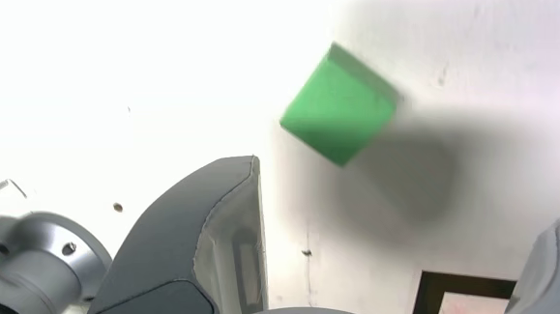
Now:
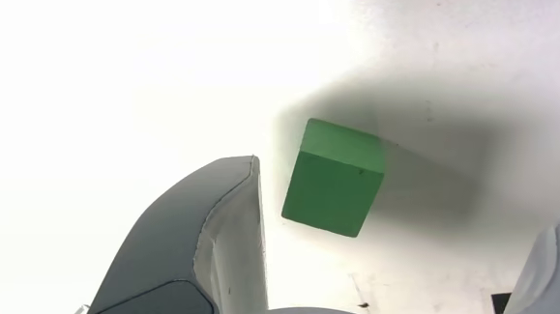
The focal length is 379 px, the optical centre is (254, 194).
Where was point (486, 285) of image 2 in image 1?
[423, 261]
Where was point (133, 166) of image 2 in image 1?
[128, 34]
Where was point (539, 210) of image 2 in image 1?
[495, 200]
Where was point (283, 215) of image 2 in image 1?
[282, 124]
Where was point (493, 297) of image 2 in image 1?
[423, 273]
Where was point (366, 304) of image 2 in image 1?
[309, 252]
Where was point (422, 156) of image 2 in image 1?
[420, 116]
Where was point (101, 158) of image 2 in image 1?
[93, 13]
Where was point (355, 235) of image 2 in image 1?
[343, 165]
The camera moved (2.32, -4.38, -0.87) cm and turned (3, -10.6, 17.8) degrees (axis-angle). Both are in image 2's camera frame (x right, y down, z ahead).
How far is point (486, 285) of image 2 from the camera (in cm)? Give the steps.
Same point in image 1: (423, 261)
Lens distortion: small
With the camera's turn undone = (423, 261) rotated by (-3, 10.6, -17.8) degrees = (534, 217)
Disparity in y = 217 - 285 = -68 px
Pixels from centre = 217 - 194 = 23 px
Depth = (focal length * move down - pixels from centre * move ahead) / disparity = (379 * (-4.38) - 23 * (-0.87)) / (-68) = (-1660.02 - (-20.01)) / (-68) = -1640.01 / (-68) = 24.1 cm
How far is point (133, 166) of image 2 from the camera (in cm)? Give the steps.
Same point in image 1: (128, 34)
Lens distortion: small
With the camera's turn undone = (128, 34) rotated by (-3, 10.6, -17.8) degrees = (166, 96)
Disparity in y = 96 - 166 = -70 px
Pixels from centre = 96 - 194 = -98 px
Depth = (focal length * move down - pixels from centre * move ahead) / disparity = (379 * (-4.38) - (-98) * (-0.87)) / (-70) = (-1660.02 - 85.26) / (-70) = -1745.28 / (-70) = 24.9 cm
